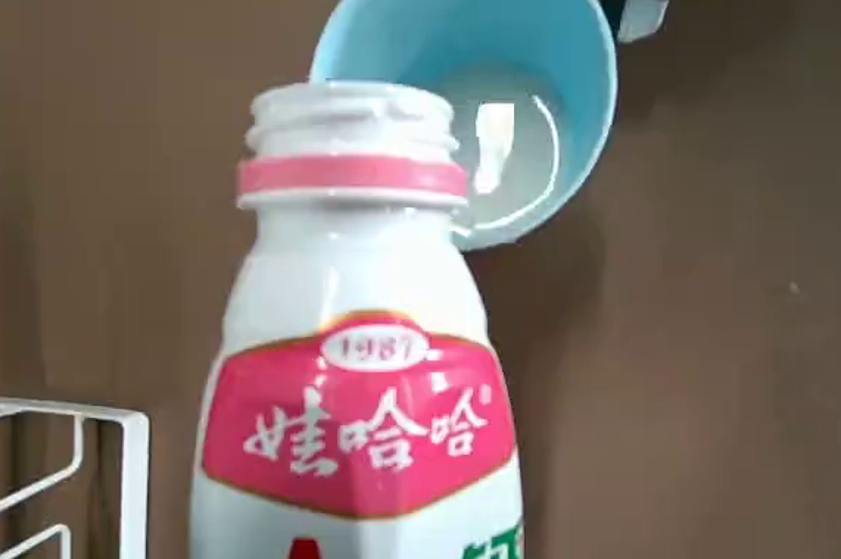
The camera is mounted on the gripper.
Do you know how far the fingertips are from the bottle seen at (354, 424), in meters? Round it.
0.08 m
